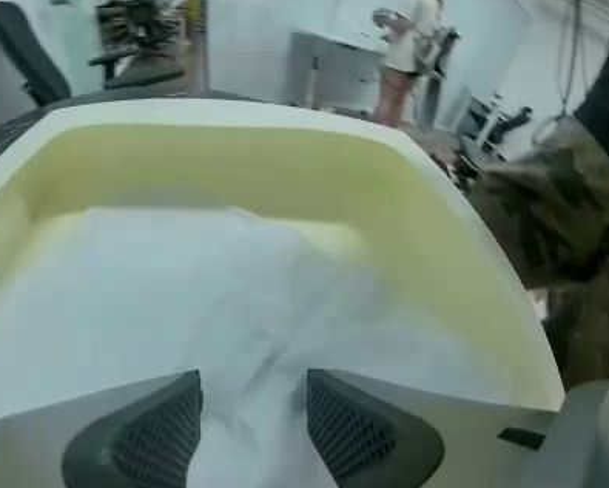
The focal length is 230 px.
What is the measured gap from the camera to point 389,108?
7.784 feet

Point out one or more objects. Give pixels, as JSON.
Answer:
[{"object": "tray wall", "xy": [221, 158]}, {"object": "person", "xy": [418, 28]}]

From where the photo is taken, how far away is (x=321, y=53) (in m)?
2.189

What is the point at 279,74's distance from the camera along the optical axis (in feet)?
7.378

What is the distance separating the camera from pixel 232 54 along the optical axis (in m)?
1.865

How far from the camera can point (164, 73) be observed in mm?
522

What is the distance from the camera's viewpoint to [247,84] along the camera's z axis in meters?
2.187

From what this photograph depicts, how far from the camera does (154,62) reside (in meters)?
2.791
